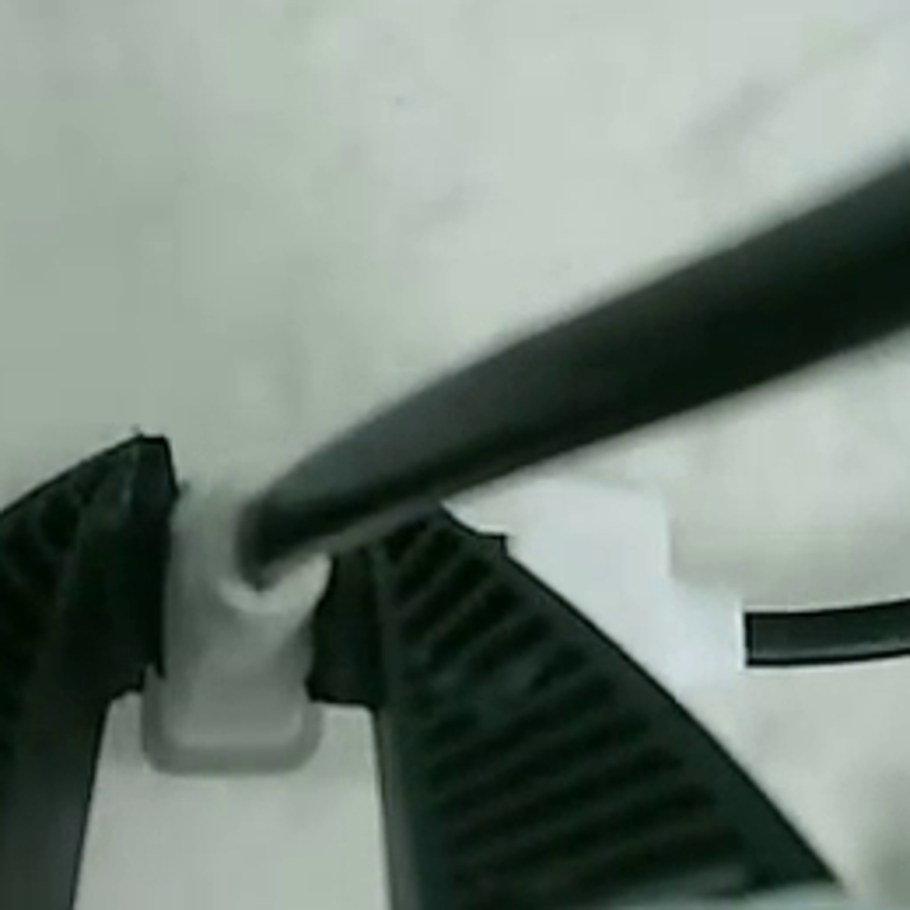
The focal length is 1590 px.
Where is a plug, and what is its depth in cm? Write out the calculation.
Position in the image: (225, 649)
Opposite edges: (162, 628), (309, 635)
Apparent size = √((309 − 162)² + (635 − 628)²) = 147 px
Real size ≈ 1.2 cm
Depth = focal length × real size ÷ apparent size = 1590 × 1.2 ÷ 147 = 13.0 cm
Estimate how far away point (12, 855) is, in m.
0.091
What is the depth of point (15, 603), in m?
0.109
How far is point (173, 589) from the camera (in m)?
0.125
